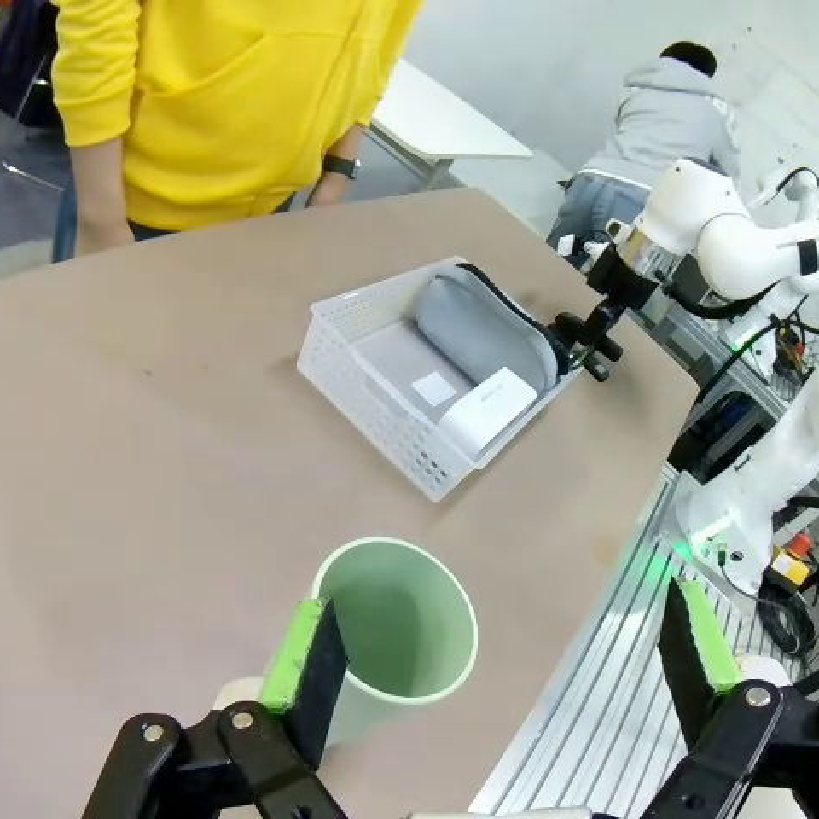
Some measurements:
After a quarter turn clockwise of the image, which of the pale green cup or the grey pouch lies closer to the right edge?
[a] the grey pouch
[b] the pale green cup
Answer: a
Does the pale green cup miss out on being the more distant of it and the grey pouch from the lens?
[a] yes
[b] no
Answer: a
Treating the image as a 2D array with row 0 at the bottom, is the pale green cup in a higher-numbered row than the grey pouch?
[a] no
[b] yes
Answer: a
